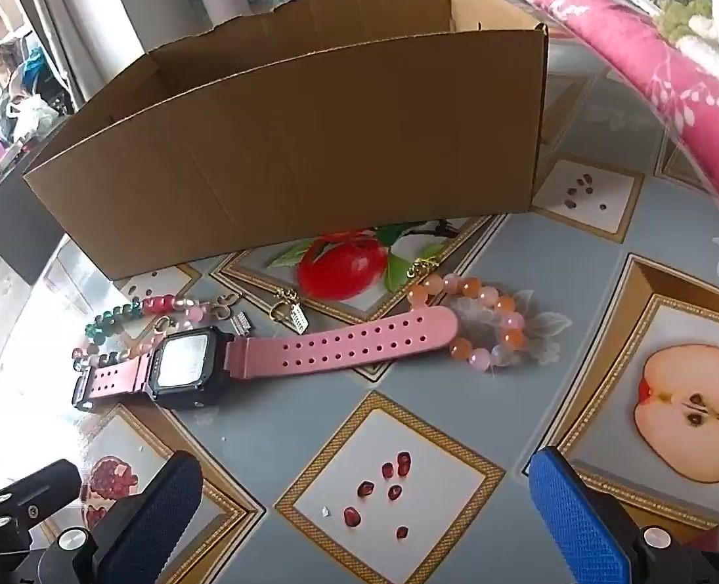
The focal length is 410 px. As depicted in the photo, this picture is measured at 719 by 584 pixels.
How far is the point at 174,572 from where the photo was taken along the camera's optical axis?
128mm

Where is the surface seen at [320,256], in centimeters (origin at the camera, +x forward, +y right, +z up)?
(22.1, -2.1, 2.0)

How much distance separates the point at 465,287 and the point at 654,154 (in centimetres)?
18.4

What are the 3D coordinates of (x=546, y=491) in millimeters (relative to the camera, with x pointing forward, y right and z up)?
(91, 51, -53)

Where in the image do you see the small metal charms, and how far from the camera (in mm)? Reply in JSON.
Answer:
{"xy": [291, 315], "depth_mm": 200}

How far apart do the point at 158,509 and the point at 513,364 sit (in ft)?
0.461

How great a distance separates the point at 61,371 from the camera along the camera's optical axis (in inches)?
8.51

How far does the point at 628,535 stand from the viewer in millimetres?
58

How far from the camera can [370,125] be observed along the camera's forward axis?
0.175m

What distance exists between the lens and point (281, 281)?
21.6 cm

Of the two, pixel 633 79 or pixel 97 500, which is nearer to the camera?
pixel 97 500

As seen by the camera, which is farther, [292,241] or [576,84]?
[576,84]

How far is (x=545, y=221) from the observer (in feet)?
0.666

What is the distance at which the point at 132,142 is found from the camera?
0.569 feet

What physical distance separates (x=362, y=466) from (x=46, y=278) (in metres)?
0.341

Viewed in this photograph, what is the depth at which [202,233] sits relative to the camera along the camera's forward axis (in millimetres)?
225

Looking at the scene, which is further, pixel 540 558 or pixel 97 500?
pixel 97 500

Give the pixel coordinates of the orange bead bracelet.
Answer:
(488,325)

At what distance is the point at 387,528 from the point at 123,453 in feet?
0.456
